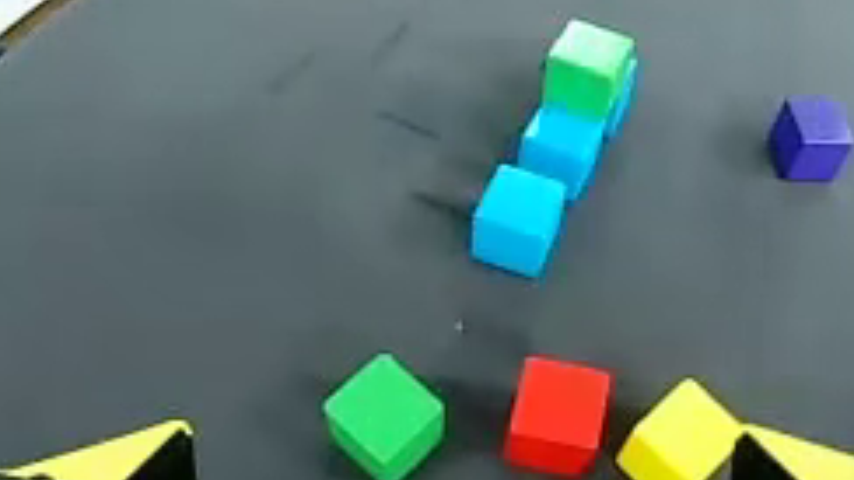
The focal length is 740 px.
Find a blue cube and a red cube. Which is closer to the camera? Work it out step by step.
Blue cube: at (516, 218), depth ≈ 29.0 cm
Red cube: at (561, 397), depth ≈ 23.9 cm
Compare the depths: 23.9 < 29.0
Closer to the camera: red cube
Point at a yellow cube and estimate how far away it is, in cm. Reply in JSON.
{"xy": [680, 446], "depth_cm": 22.5}
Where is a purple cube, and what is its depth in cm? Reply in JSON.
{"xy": [813, 134], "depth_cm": 32.6}
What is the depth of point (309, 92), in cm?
37.9
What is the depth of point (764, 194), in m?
0.339
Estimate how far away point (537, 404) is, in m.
0.237
